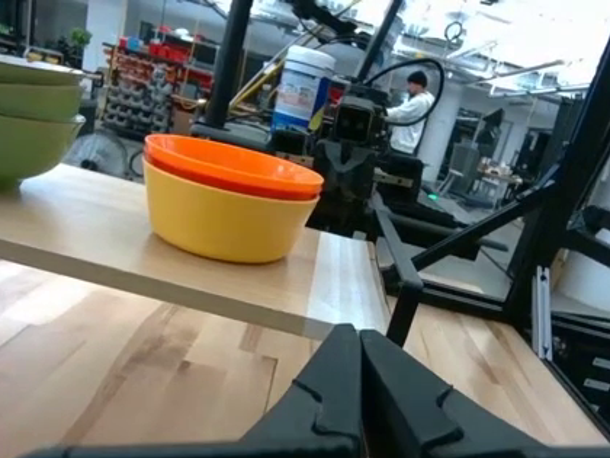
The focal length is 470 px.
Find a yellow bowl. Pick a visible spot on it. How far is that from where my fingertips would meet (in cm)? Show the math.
Where the fingertips would meet: at (364, 348), depth ≈ 11.0 cm
Yellow bowl: at (227, 226), depth ≈ 27.3 cm
Forward = object depth - fingertip depth = 27.3 - 11.0 = 16.3 cm
Right of the fingertips ≈ -6.4 cm
Down from the fingertips ≈ -4.2 cm
Distance = √(forward² + right² + down²) = √(16.3² + (-6.4)² + (-4.2)²) = 18.0 cm
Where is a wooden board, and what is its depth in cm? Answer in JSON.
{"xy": [66, 227], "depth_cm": 28.0}
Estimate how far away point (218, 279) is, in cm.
26.2
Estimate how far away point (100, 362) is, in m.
0.392
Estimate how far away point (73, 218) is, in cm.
29.5
